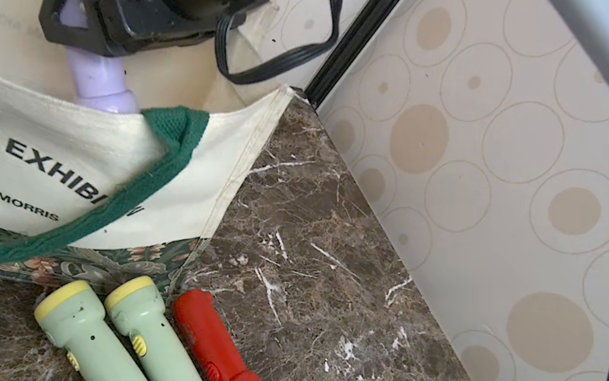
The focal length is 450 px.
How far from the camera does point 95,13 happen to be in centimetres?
22.2

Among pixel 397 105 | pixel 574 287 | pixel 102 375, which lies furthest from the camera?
pixel 397 105

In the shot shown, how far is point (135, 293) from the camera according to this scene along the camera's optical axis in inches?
13.63

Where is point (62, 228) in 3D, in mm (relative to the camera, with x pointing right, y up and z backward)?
(-154, -23, -268)

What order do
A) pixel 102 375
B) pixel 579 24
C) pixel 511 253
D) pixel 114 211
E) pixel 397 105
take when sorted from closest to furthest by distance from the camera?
1. pixel 579 24
2. pixel 114 211
3. pixel 102 375
4. pixel 511 253
5. pixel 397 105

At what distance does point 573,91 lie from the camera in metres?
0.65

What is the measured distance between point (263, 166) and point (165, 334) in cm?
33.2

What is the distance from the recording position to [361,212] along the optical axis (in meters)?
0.73

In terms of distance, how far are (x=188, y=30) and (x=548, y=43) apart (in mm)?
583

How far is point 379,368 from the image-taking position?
0.54 m

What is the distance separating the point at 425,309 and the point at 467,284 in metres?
0.10

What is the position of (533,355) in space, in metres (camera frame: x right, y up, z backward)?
(0.326, -0.227, -0.662)

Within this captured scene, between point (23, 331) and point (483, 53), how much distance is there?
27.22 inches

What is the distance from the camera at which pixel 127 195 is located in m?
0.25

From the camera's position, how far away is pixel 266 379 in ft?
1.40

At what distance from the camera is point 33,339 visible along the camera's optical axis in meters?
0.32

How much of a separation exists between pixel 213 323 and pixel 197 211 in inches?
4.15

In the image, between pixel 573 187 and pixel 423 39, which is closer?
pixel 573 187

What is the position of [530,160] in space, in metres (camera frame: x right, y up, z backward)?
(0.310, 0.032, -0.682)

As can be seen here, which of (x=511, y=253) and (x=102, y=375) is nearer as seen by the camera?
(x=102, y=375)

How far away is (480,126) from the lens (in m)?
0.73

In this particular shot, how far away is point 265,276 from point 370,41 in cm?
50.4
